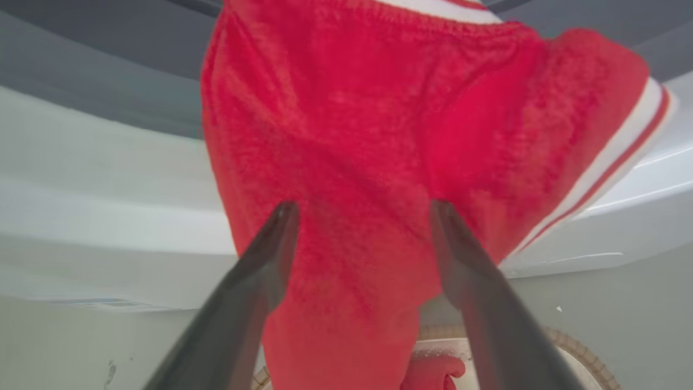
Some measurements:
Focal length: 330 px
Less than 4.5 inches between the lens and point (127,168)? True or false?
false

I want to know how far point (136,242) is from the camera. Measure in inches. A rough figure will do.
7 inches

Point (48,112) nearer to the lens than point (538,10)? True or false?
true

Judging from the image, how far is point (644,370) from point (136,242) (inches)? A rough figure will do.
21 inches

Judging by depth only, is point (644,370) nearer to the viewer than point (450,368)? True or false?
false

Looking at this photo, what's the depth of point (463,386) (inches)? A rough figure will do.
11 inches

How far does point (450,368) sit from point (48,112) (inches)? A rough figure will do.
13 inches

